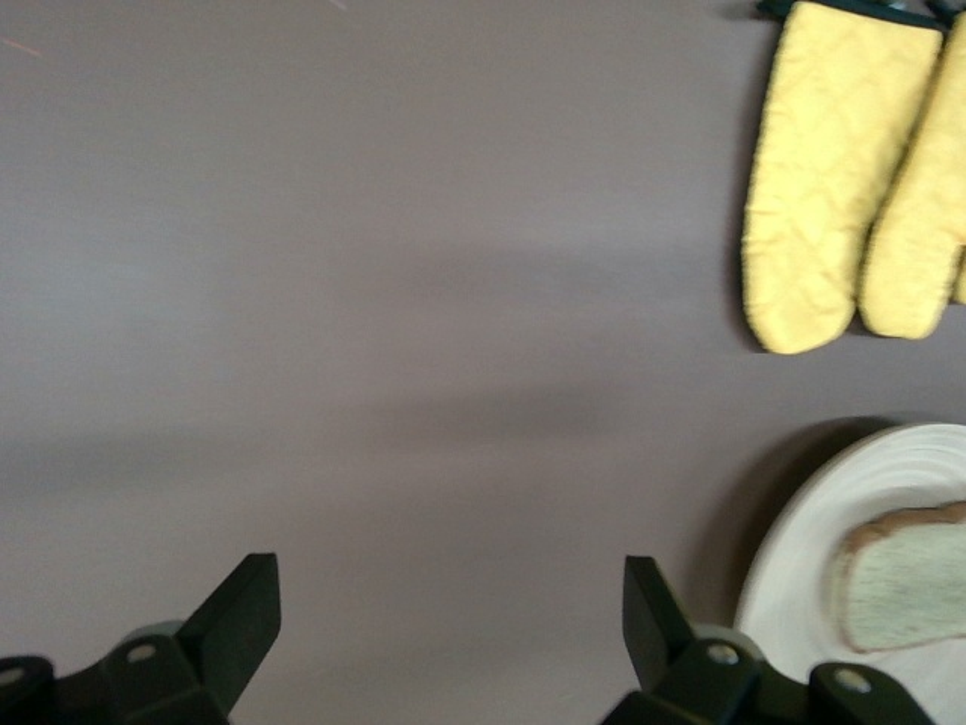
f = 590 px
the plate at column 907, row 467 horizontal side vs hand	right
the plate depth along approach from the fingertips (centimetres)	28.3
